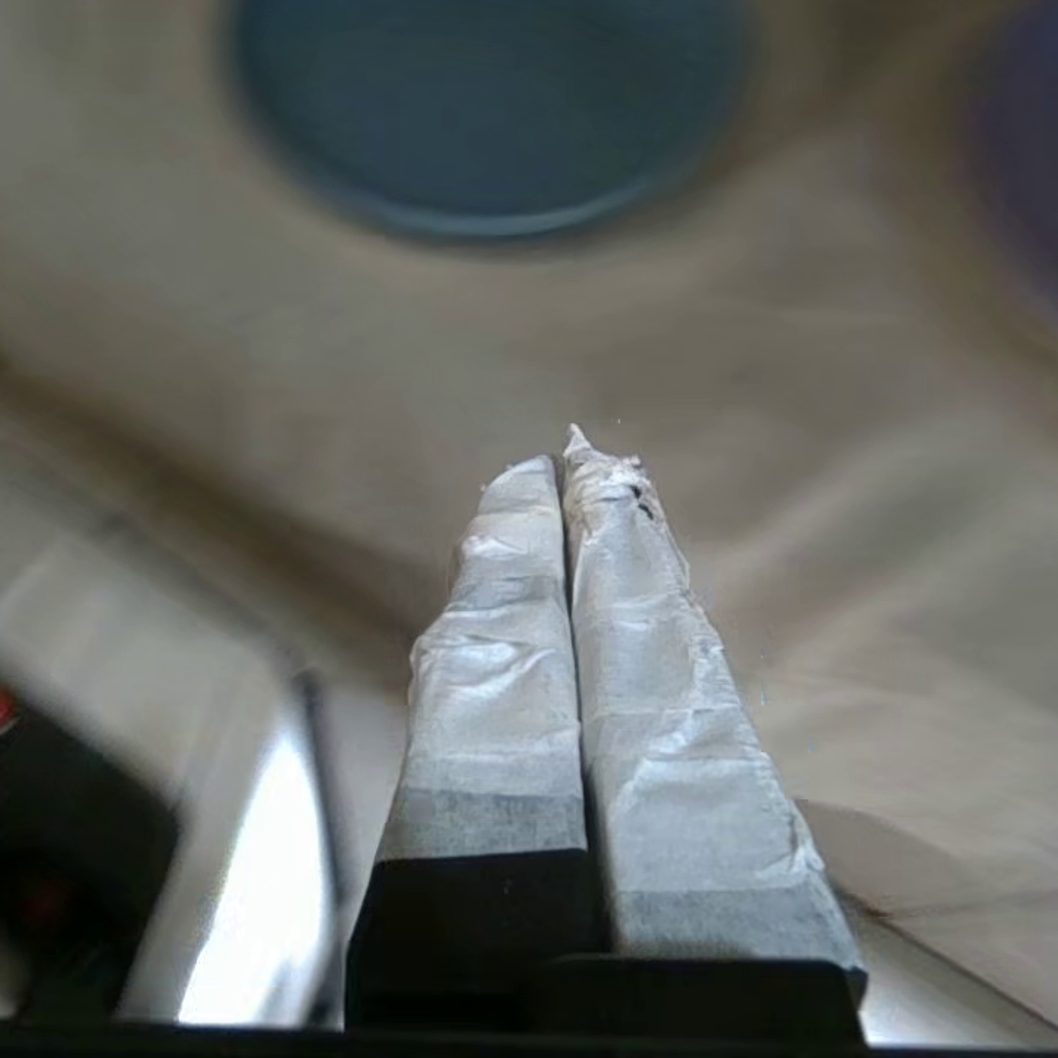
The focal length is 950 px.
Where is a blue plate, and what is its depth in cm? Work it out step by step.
Position in the image: (488, 105)
Opposite edges: (252, 121), (728, 121)
Size in pixels = 728 - 252 = 476 px
True size: about 18.2 cm
Distance from the camera = focal length * true size / size in pixels = 950 * 18.2 / 476 = 36.3 cm
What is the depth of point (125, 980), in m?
0.448
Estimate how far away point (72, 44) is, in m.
0.398
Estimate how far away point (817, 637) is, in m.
0.381
